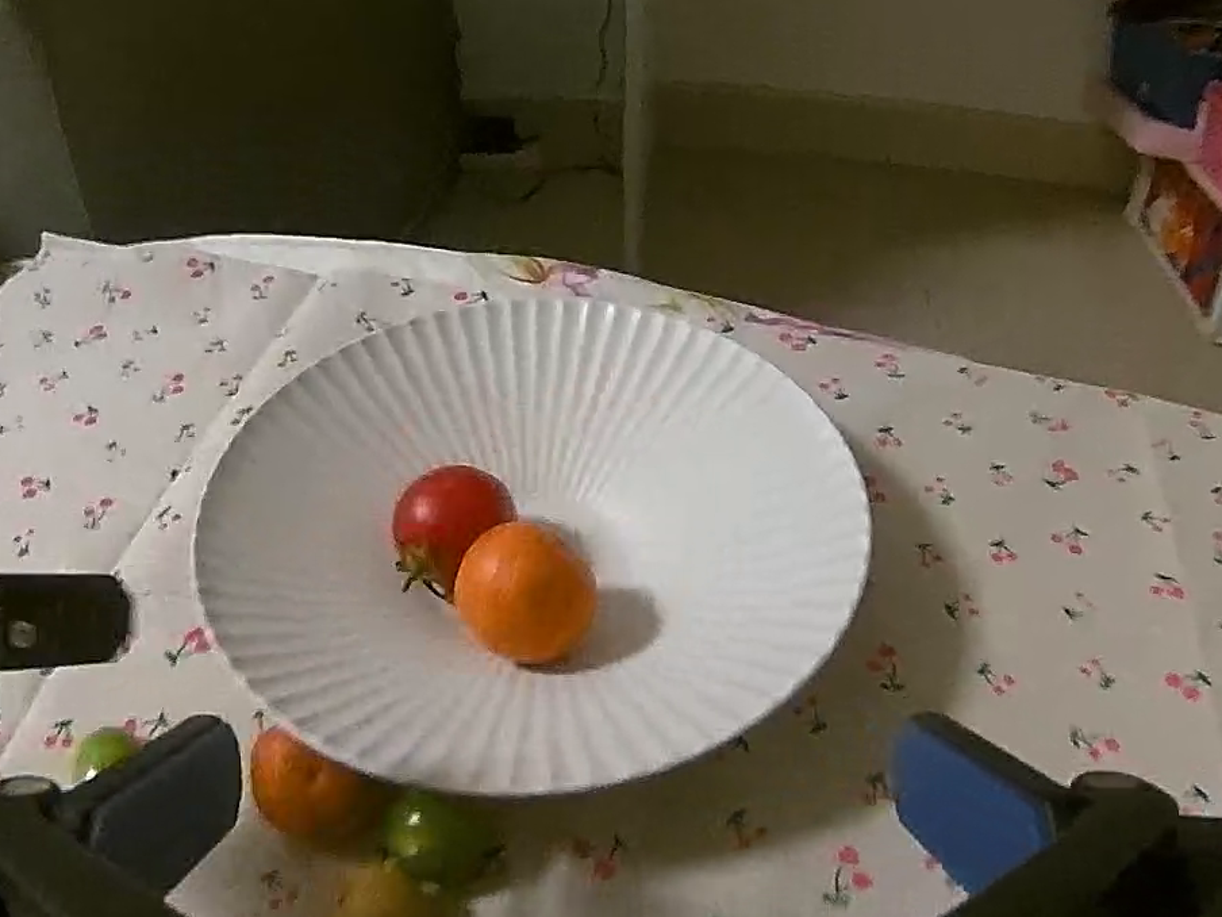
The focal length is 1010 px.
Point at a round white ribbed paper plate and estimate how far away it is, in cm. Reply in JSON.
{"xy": [713, 502], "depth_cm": 33.6}
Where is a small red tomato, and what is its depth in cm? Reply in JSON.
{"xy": [457, 502], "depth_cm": 31.2}
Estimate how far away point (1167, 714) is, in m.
0.287
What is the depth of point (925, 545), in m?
0.350
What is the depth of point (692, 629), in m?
0.298
